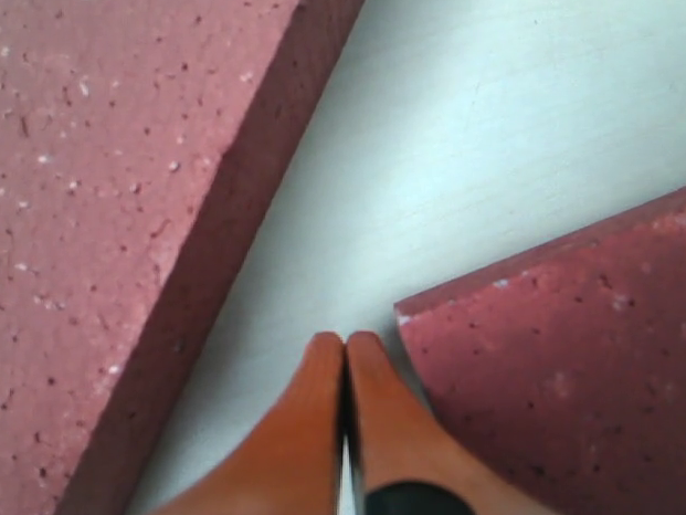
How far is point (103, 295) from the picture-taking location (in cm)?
8.8

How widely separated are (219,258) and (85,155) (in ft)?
0.107

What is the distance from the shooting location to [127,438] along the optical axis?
10.7 cm

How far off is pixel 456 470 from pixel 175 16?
81 millimetres

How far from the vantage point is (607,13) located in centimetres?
13.6

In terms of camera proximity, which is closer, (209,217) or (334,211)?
(209,217)

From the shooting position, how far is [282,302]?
138mm

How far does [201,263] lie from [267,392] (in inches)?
1.91

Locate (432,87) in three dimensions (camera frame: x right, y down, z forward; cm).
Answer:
(2.3, -4.3, 13.8)

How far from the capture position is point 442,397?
0.099 metres

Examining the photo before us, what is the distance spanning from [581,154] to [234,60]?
90 mm

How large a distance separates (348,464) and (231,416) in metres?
0.033

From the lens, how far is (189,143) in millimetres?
88

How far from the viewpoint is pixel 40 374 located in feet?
0.291

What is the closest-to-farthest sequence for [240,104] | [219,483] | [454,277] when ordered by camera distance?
[219,483] < [240,104] < [454,277]

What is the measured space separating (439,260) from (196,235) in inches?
2.59

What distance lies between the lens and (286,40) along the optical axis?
91 millimetres

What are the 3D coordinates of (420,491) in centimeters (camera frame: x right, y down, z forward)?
(0.9, 2.7, 6.5)

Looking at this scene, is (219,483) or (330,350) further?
(330,350)

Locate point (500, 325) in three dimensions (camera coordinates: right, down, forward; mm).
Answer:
(28, 12, 98)

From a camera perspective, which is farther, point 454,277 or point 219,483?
point 454,277

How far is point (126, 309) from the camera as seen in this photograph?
8.8 cm

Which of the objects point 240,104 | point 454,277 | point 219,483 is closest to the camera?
point 219,483
